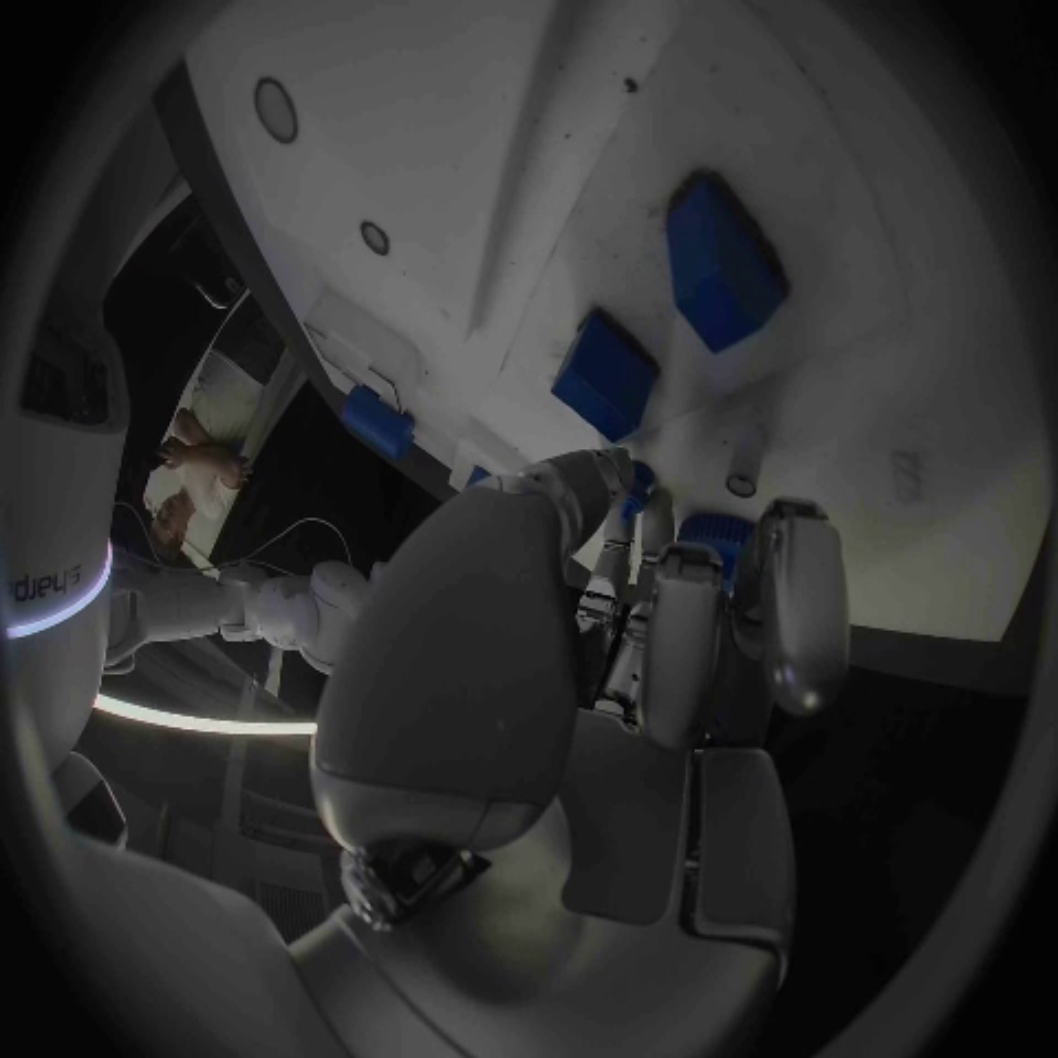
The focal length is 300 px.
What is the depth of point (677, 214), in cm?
3.5
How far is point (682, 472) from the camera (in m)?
0.116
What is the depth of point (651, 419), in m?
0.089
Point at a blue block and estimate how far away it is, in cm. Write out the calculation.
Location: (607, 375)
Endpoints: (571, 347), (644, 408)
Size in the image = sqrt((644 - 571)^2 + (408 - 347)^2) = 95 px
Physical size: about 2.1 cm
Depth = focal length * physical size / size in the image = 300 * 2.1 / 95 = 6.6 cm
